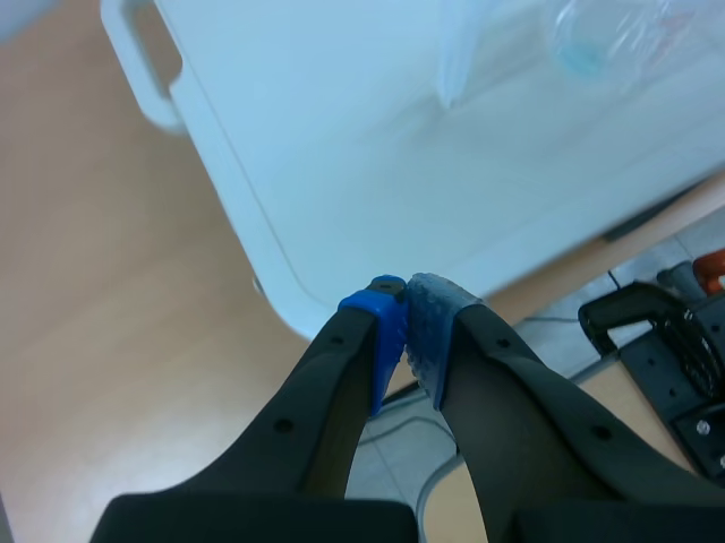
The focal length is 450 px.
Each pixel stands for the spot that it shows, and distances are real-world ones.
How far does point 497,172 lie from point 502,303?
226mm

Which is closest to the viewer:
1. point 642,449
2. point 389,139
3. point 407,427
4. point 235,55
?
point 642,449

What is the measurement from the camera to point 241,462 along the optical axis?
6.2 centimetres

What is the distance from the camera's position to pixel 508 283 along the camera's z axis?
0.766 ft

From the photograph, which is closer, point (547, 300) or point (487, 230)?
point (487, 230)

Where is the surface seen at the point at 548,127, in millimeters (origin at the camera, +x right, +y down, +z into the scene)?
(100, -84, 241)

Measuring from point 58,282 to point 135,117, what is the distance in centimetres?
22.9

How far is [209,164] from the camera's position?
0.27 m

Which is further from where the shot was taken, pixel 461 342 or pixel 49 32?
pixel 49 32

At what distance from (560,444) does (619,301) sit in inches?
17.25

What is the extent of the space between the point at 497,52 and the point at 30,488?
0.65 metres

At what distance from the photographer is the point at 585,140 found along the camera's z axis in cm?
23.7

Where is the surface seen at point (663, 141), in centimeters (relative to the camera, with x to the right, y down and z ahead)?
(15.5, -7.2, 23.0)

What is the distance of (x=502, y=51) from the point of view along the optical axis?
254 mm

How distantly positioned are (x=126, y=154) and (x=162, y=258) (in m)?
0.15

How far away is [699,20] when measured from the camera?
23.8 centimetres

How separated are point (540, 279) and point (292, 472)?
420 millimetres

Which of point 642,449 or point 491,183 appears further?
point 491,183

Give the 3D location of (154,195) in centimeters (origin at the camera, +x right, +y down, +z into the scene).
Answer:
(-25.7, -10.4, 53.9)

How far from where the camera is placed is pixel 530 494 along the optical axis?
7.4 cm

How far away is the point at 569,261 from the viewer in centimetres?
43.4

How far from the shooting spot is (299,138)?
26.4 cm

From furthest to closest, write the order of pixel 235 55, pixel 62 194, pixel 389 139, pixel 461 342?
1. pixel 62 194
2. pixel 235 55
3. pixel 389 139
4. pixel 461 342
